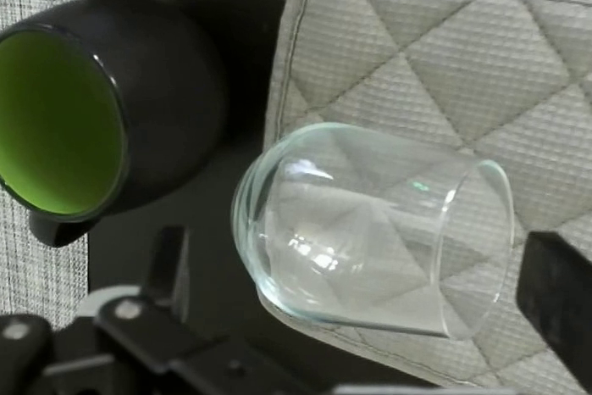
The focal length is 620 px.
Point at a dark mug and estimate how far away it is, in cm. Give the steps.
Location: (100, 79)
Edges: (50, 8), (149, 200)
Size in pixels = √((149 − 50)² + (200 − 8)²) = 216 px
Actual size ≈ 9.3 cm
Distance = focal length × actual size / size in pixels = 620 × 9.3 / 216 = 26.7 cm
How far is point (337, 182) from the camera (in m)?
0.306
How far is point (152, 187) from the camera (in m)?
0.281
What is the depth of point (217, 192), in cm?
36.7
